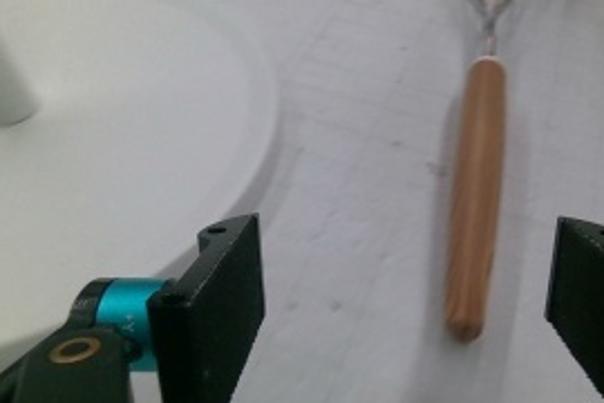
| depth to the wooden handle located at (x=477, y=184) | 17.3 centimetres. |
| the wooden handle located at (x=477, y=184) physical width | 1.6 centimetres. |
